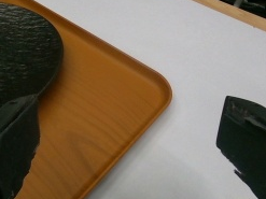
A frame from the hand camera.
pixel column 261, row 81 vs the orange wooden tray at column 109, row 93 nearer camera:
orange wooden tray at column 109, row 93
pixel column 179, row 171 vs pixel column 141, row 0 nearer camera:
pixel column 179, row 171
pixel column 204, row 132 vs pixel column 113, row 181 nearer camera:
pixel column 113, row 181
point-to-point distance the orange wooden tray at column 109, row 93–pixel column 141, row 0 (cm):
23
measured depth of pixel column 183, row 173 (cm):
21
